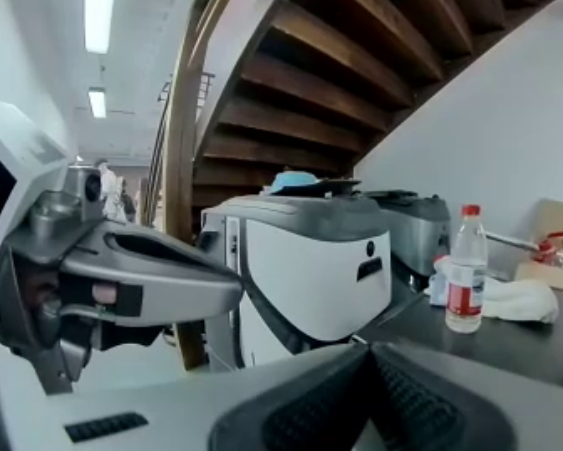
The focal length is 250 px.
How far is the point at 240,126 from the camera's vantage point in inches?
55.15

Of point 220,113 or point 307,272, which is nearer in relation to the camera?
point 307,272

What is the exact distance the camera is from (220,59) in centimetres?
135.3

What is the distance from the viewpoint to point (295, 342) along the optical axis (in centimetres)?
68.5

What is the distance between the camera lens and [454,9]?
2.918 ft

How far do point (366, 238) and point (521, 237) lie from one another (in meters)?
1.21

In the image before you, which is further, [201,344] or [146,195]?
[146,195]

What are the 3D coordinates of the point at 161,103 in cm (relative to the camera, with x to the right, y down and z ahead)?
(-177.1, -167.1, 347.4)

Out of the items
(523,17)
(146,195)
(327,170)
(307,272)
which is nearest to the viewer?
(307,272)

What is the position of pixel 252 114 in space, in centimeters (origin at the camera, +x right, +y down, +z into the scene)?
(-18.5, -61.0, 139.7)

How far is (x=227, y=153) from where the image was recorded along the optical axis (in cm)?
159.2

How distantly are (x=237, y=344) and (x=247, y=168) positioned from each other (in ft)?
4.38

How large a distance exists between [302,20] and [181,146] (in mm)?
924

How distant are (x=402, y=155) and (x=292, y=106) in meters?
0.86

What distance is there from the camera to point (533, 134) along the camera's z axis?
0.94 meters

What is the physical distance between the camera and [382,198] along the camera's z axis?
48.48 inches

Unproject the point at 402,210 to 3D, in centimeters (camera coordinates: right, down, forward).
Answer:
(60.4, -7.8, 116.7)

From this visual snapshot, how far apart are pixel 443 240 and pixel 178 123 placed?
1.64 metres

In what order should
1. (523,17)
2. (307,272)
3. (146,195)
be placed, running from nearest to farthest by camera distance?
1. (307,272)
2. (523,17)
3. (146,195)

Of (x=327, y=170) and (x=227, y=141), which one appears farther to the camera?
(x=327, y=170)

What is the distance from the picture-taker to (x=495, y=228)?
47.21 inches

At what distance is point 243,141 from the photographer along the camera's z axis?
5.358 ft

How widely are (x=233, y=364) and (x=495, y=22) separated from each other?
7.337ft
